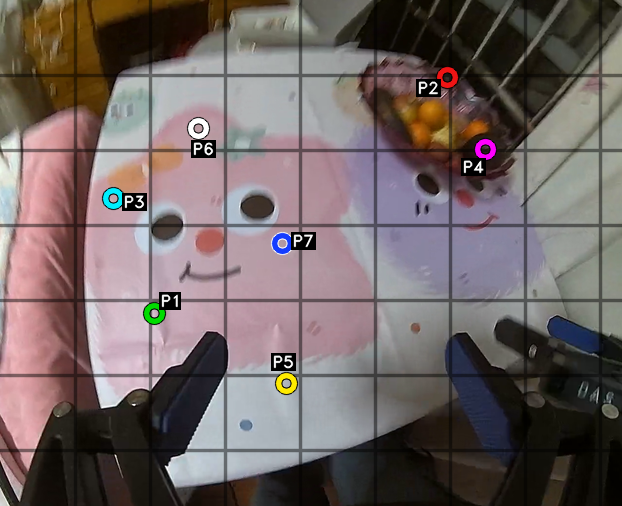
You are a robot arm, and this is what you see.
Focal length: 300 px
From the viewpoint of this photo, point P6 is 0.39 m away.
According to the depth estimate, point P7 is 0.34 m from the camera.
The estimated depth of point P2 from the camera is 0.45 m.
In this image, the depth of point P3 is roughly 0.33 m.
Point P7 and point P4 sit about 0.31 m from each other.
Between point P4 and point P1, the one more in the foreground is point P1.
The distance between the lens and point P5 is 0.28 m.
